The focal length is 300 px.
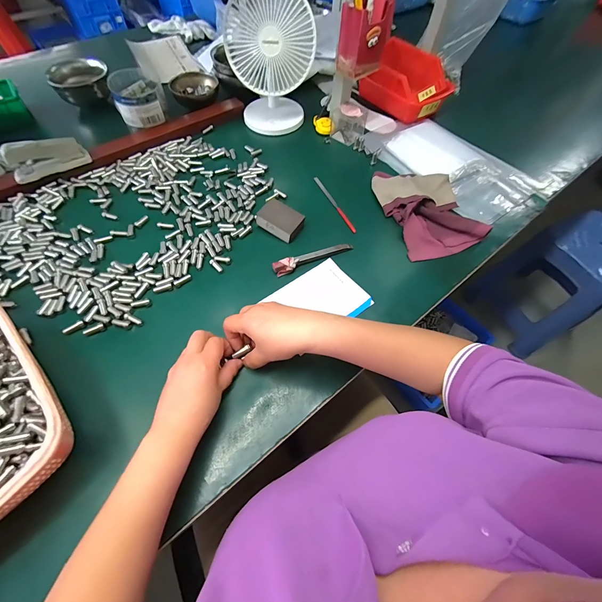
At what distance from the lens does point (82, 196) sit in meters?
0.553

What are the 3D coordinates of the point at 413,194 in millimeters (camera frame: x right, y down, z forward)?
(205, -195, 547)

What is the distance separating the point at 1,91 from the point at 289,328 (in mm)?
891

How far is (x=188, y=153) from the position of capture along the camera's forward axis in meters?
0.622

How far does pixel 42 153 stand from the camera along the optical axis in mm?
530

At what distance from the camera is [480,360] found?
316mm

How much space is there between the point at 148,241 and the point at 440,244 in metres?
0.490

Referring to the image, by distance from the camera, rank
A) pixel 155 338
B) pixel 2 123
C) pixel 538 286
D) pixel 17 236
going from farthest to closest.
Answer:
pixel 538 286 → pixel 2 123 → pixel 17 236 → pixel 155 338

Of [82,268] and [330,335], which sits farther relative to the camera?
[82,268]

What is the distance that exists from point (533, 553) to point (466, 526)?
33 millimetres

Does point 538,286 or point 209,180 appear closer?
point 209,180

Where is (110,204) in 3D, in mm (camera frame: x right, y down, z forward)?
(-348, -175, 546)

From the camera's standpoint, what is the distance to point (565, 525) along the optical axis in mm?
157

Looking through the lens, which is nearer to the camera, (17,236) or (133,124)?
(17,236)

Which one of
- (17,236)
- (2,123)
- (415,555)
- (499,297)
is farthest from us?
(499,297)

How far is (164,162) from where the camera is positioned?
0.596 metres

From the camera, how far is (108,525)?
0.252 metres

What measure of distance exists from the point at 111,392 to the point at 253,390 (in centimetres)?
18.2

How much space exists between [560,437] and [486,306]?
1.186 m

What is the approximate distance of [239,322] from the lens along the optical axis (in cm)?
35.7

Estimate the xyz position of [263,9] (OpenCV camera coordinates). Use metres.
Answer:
(-0.065, -0.515, 0.530)

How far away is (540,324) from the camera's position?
3.822 ft

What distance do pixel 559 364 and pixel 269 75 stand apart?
143.3cm
